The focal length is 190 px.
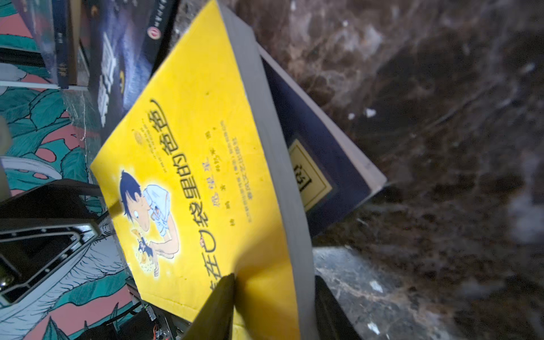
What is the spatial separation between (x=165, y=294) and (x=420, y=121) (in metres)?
0.212

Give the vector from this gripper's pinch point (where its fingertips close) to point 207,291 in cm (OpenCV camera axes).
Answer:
(-3.6, 1.4, 2.0)

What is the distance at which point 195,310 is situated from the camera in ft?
0.443

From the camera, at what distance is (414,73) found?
0.236 ft

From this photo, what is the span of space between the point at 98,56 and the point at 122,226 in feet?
0.639

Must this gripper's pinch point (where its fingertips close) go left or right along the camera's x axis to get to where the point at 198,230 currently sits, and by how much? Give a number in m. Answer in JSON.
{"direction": "left", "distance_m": 0.039}

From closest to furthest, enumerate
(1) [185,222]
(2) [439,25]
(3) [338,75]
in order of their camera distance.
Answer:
(2) [439,25] < (3) [338,75] < (1) [185,222]

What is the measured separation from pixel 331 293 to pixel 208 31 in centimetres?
10.8

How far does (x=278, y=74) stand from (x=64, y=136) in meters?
0.860

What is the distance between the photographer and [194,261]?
11.8 centimetres

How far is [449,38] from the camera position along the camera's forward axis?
0.213 ft

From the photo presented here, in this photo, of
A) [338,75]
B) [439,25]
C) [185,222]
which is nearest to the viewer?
[439,25]

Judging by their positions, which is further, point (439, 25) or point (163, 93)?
point (163, 93)

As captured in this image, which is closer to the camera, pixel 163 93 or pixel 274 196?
pixel 274 196

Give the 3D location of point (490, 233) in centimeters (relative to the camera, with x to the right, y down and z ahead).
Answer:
(8.0, 1.9, 6.9)

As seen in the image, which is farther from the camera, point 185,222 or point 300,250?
point 185,222

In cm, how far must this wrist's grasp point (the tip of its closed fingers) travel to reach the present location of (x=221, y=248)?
2.8

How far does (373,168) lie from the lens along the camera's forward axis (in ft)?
0.278

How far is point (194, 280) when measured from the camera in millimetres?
123

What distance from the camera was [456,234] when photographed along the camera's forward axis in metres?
0.075

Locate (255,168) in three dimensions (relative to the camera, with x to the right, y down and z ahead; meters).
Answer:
(-0.006, -0.003, 0.076)

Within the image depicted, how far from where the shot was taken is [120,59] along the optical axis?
194 millimetres

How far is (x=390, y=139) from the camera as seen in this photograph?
3.19 inches

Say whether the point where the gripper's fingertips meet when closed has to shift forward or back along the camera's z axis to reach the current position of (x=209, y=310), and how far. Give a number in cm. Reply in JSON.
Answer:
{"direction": "back", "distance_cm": 2.6}

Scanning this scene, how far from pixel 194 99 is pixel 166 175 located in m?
0.054

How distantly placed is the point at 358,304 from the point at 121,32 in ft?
0.927

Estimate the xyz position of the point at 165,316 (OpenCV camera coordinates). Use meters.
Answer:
(-0.205, 0.260, 0.379)
